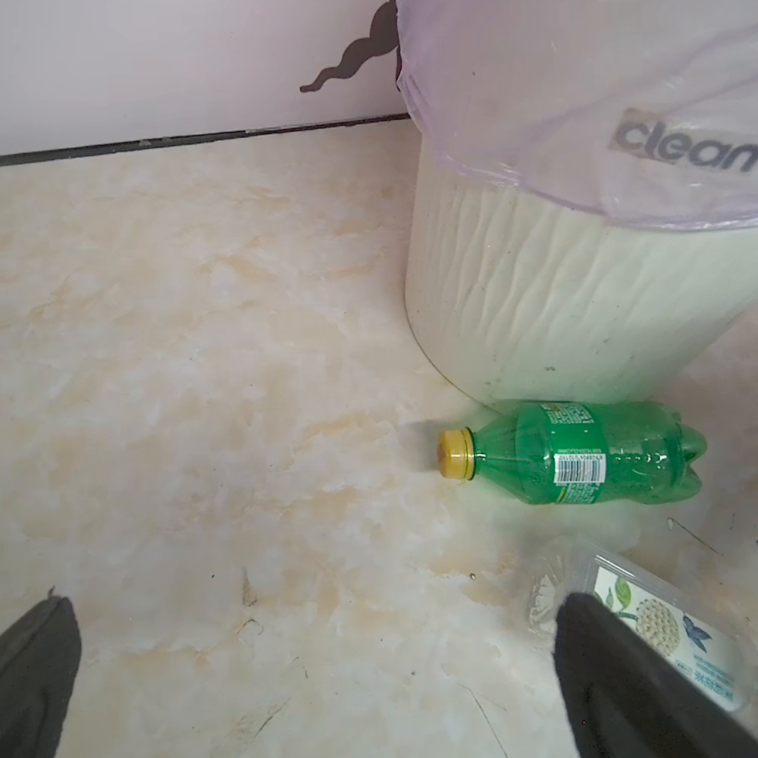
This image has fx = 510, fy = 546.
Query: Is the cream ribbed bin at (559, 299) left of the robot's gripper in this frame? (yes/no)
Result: No
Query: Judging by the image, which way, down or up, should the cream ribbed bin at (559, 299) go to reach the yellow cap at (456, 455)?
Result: Down
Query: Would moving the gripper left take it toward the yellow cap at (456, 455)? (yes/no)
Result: No
